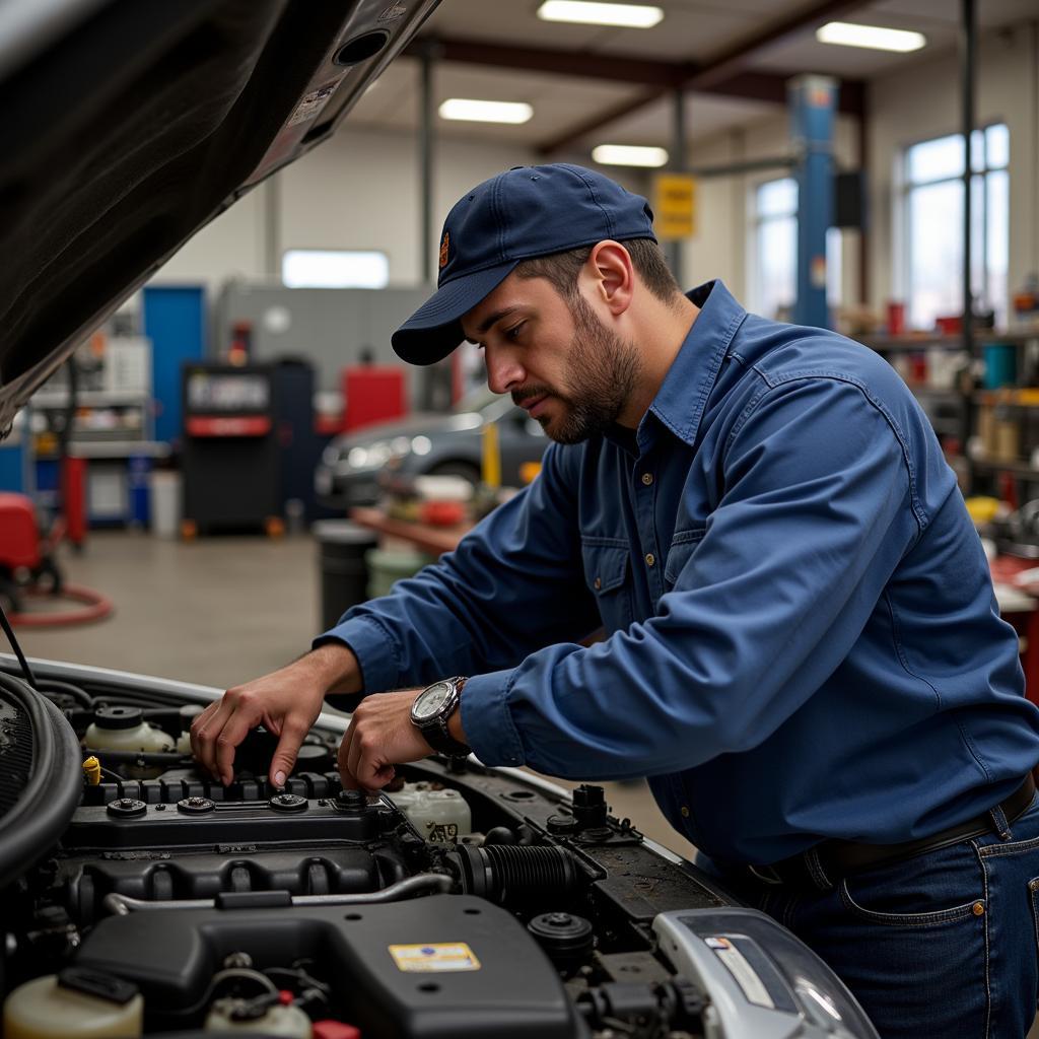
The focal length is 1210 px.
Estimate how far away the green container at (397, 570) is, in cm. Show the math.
Endpoints: (369, 597), (428, 557)
Actual size: about 27.5 cm
Apparent size = sqrt((428 - 369)^2 + (597 - 557)^2) = 71 px
Depth = focal length * actual size / apparent size = 1210 * 27.5 / 71 = 468.7 cm
